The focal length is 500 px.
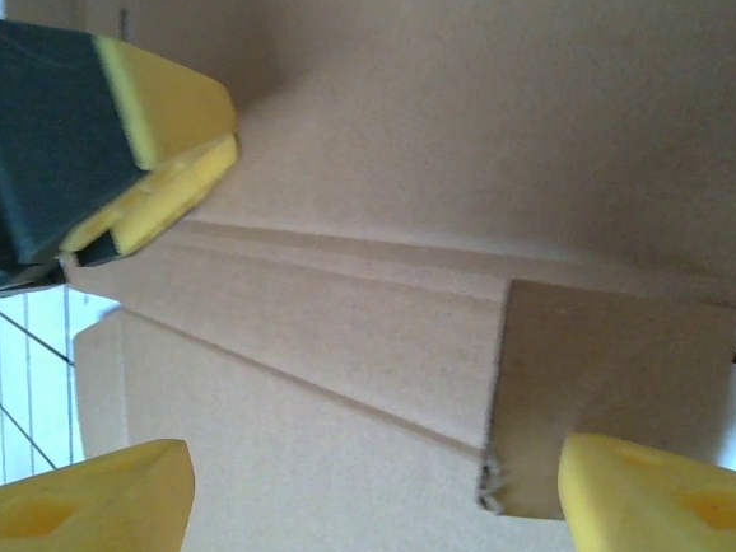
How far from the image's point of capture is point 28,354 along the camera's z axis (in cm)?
42.7

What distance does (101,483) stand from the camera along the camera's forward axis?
0.235 feet

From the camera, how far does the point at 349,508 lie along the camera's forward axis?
0.567ft

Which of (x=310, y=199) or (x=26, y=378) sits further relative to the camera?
(x=26, y=378)

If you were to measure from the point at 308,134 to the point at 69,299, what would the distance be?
262mm

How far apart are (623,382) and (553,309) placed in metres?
0.020

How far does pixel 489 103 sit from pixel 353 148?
0.049 meters

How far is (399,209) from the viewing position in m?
0.152

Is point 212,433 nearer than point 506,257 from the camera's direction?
No

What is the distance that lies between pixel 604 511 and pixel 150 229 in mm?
178

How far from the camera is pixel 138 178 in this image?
0.414 ft

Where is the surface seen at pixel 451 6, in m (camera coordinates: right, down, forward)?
(0.023, -0.073, 0.137)

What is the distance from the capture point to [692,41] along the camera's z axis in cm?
10.1

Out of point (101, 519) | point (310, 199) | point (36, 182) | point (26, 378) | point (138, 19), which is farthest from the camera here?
point (26, 378)

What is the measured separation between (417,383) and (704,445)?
2.89 inches

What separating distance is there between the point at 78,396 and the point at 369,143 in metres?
0.293

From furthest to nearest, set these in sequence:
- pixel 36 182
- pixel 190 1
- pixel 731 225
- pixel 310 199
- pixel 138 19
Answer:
pixel 138 19 > pixel 190 1 > pixel 310 199 > pixel 36 182 > pixel 731 225

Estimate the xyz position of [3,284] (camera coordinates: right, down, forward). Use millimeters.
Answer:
(-93, 2, 126)

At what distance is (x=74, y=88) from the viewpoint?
4.75 inches

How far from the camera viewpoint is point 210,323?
0.739 feet

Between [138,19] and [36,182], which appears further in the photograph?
[138,19]

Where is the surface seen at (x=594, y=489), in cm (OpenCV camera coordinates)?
(3.6, 3.4, 8.0)

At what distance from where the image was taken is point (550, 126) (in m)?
0.121
